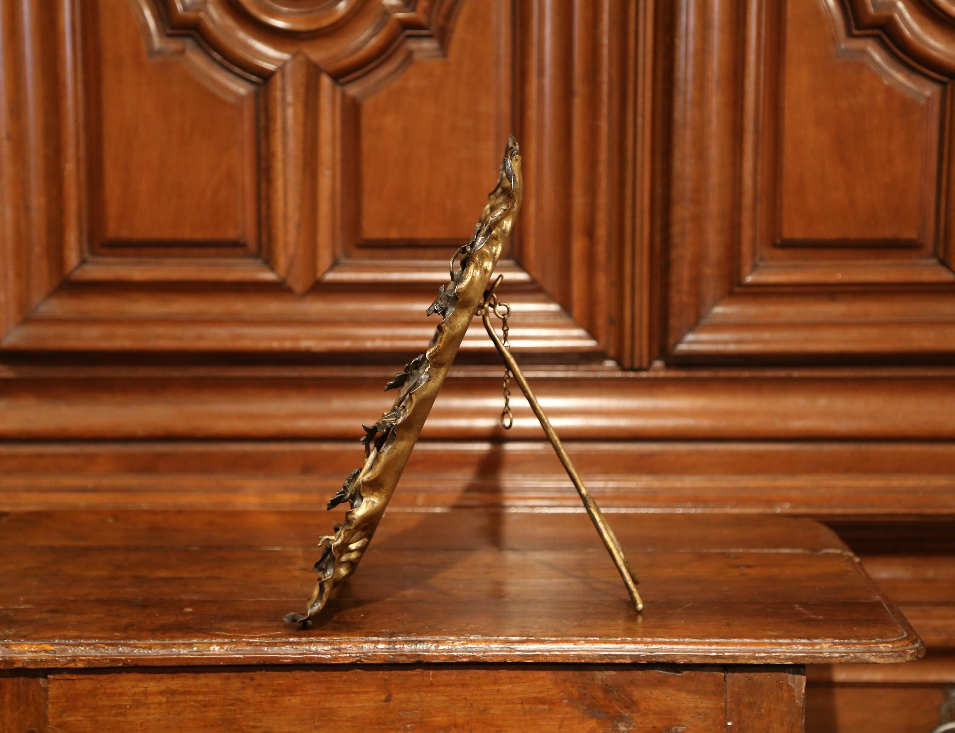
depth of the brass support strut @ (559,450) - 79.8 cm
approx. length of the brass support strut @ (559,450) - 21.9 cm
